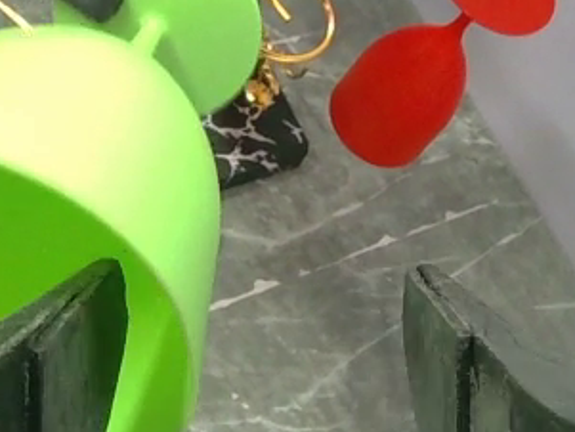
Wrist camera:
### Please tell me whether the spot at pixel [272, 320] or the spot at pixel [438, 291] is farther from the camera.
spot at pixel [272, 320]

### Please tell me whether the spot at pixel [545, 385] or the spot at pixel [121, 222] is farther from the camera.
spot at pixel [121, 222]

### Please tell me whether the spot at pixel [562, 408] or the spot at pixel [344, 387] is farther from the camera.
spot at pixel [344, 387]

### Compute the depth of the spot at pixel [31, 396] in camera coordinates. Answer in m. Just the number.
0.09

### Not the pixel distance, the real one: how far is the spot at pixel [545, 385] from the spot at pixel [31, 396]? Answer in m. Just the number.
0.06

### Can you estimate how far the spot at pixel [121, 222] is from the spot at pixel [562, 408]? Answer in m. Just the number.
0.07

